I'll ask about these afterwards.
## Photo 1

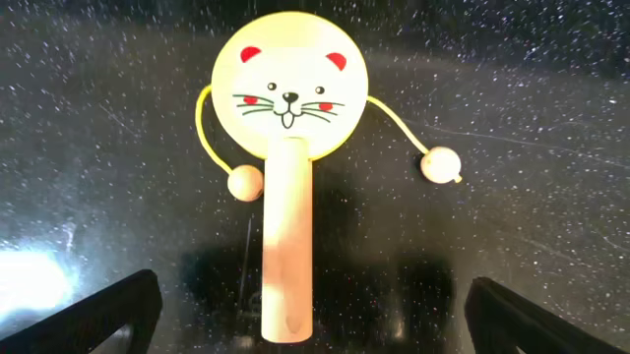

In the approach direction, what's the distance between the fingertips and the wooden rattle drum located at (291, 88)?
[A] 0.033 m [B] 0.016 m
A
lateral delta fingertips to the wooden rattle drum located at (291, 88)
0.008 m to the left
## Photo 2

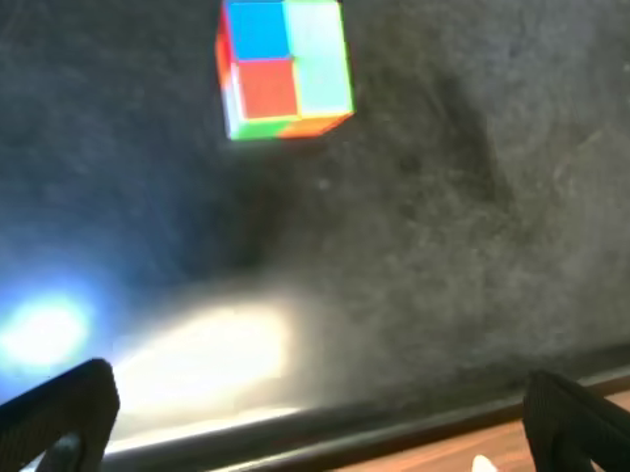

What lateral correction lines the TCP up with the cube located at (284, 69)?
0.018 m to the left
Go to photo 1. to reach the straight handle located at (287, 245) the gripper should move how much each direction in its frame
0.008 m to the left, then 0.015 m up, then 0.005 m forward
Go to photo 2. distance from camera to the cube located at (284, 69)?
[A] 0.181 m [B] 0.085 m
A
